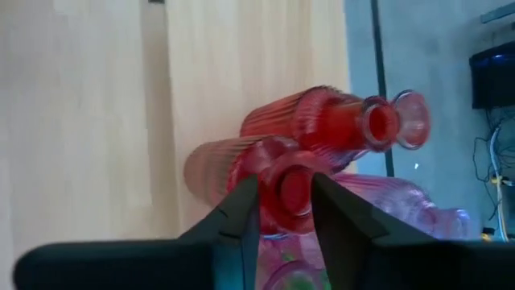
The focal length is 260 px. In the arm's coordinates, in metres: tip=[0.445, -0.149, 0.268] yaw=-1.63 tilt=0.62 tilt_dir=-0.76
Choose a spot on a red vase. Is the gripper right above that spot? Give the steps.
Red vase: at (224, 161)
Spot straight below the gripper: (275, 188)
Offset right in the image: about -0.012 m
Offset up in the image: about 0.013 m
Image right, in the arm's axes = (cos(yaw), sin(yaw)) = (cos(-1.63), sin(-1.63)) = (-0.059, -0.998)
Image up, in the arm's axes = (-sin(yaw), cos(yaw)) = (0.998, -0.059)
Move = offset right * image right + offset up * image up = -0.012 * (-0.059, -0.998) + 0.013 * (0.998, -0.059) = (0.014, 0.011) m
Target = tip + move = (0.445, -0.149) + (0.014, 0.011) = (0.459, -0.138) m
Length of the move = sqrt(0.014^2 + 0.011^2) = 0.018 m
Lined up (within 0.02 m)? 0.018 < 0.02, so yes
